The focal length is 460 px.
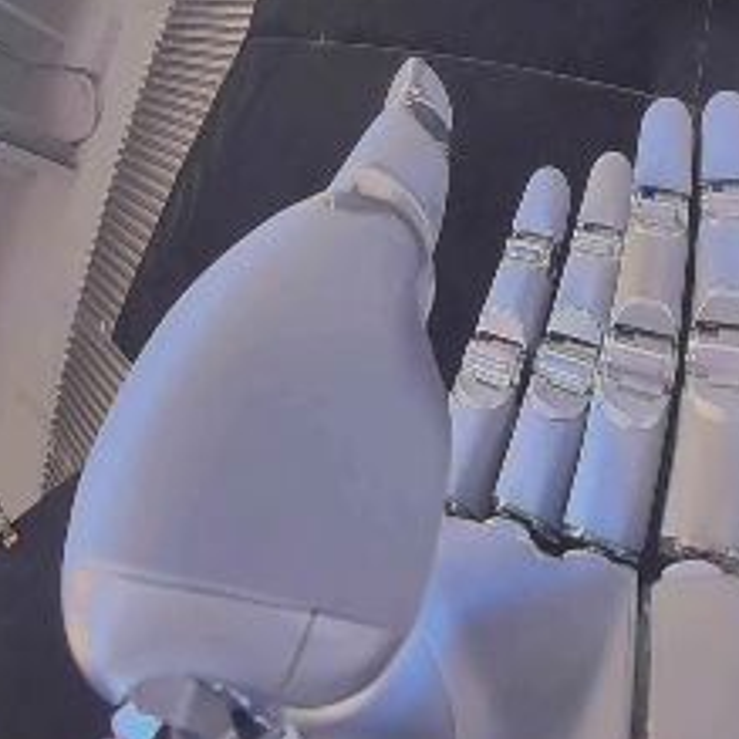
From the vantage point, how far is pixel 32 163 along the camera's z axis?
1.357 m

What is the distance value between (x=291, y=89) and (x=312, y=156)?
0.158 metres

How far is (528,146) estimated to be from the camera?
0.652 m

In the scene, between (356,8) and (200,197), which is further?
(200,197)

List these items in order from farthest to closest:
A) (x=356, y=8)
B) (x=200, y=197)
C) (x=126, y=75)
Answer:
(x=126, y=75), (x=200, y=197), (x=356, y=8)

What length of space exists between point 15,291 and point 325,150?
143.9cm

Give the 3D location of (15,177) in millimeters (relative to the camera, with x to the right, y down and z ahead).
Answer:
(-1428, -534, 1434)

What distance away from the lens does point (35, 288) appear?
4.679 feet

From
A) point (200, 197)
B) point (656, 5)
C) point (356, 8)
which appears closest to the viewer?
point (656, 5)

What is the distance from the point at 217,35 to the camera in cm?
105.9

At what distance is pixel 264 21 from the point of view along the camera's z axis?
3.095 feet

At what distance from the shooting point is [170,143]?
3.708 feet

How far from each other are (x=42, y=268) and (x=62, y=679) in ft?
4.143

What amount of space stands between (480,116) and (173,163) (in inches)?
33.24

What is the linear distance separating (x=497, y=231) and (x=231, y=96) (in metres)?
0.707

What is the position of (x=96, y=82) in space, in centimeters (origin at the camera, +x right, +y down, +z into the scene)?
(-99.8, -76.7, 131.8)

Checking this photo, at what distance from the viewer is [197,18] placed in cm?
111.4

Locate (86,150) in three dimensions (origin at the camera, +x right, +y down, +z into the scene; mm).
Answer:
(-1004, -564, 1335)

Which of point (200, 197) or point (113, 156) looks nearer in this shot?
point (200, 197)

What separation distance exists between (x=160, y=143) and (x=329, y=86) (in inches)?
24.17

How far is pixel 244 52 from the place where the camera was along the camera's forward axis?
0.963 metres

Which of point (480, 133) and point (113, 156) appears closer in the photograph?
point (480, 133)

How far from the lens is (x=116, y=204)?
1.249m
